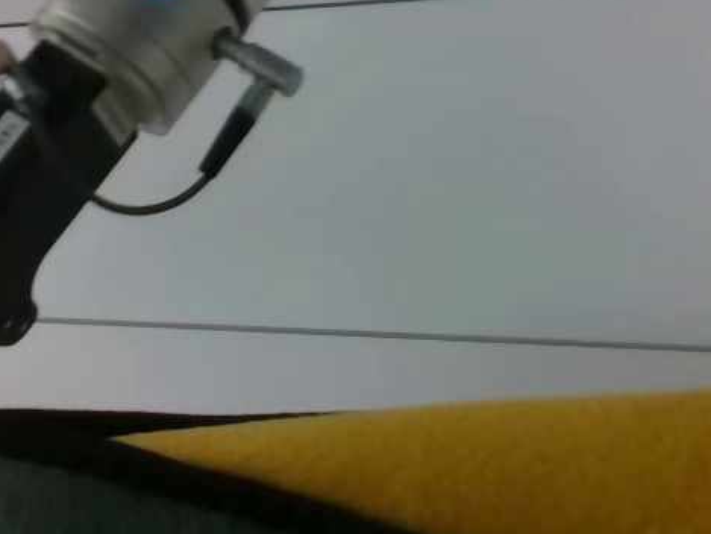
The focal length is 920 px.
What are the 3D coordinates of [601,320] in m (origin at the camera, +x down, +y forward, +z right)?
(0.036, 0.625, 0.162)

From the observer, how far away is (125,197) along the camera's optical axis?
2.524 feet

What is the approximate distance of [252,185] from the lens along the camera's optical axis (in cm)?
75.0

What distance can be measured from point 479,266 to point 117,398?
0.904 ft

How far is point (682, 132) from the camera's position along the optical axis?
704mm

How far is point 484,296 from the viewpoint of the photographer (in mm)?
651

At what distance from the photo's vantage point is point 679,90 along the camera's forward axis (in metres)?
0.729

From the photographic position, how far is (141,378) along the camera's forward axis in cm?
65.7

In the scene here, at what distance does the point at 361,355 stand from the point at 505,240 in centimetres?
13.6

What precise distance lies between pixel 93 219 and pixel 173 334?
0.149 meters

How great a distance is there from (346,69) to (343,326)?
26.6 cm

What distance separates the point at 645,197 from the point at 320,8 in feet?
1.166

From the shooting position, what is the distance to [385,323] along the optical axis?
0.651 metres

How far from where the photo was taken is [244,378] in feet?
2.114

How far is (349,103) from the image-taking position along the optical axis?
785 mm

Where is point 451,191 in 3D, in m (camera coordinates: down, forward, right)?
(-0.057, 0.710, 0.072)

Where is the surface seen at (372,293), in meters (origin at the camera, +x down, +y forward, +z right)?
(0.019, 0.669, 0.012)

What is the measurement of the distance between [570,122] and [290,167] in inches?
8.74
